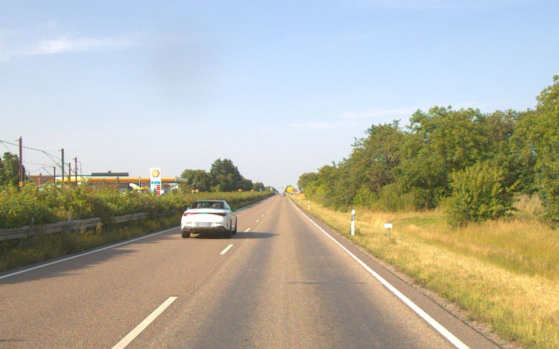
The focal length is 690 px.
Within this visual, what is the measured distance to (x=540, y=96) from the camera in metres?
62.4

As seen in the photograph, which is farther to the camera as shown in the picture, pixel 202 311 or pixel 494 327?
pixel 202 311

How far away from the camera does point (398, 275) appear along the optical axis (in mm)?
13715

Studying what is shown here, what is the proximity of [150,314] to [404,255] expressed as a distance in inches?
420

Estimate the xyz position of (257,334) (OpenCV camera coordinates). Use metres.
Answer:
(-0.25, 1.72, 7.68)

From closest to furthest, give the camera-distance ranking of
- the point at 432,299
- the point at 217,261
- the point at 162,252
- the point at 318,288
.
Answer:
the point at 432,299 < the point at 318,288 < the point at 217,261 < the point at 162,252

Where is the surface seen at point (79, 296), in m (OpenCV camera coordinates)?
(-3.09, 1.80, 10.63)

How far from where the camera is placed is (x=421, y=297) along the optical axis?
10.6 meters

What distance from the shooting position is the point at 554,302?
9789mm

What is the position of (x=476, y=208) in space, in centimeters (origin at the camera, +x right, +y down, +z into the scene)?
(1180, 192, 4065)

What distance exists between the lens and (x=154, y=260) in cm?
1678

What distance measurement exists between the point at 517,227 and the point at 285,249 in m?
19.6

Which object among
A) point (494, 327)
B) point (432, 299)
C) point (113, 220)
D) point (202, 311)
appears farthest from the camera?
point (113, 220)

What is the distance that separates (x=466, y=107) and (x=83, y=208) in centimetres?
5781

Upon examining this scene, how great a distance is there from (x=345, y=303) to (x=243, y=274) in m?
3.97

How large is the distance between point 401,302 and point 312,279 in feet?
10.2

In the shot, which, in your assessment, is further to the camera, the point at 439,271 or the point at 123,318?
the point at 439,271

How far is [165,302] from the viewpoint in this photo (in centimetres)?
999

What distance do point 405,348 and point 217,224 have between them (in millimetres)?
17522

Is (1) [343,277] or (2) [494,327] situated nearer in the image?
(2) [494,327]

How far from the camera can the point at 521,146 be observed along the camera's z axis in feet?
217

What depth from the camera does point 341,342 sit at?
724cm

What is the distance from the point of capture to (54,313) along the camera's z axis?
9080mm
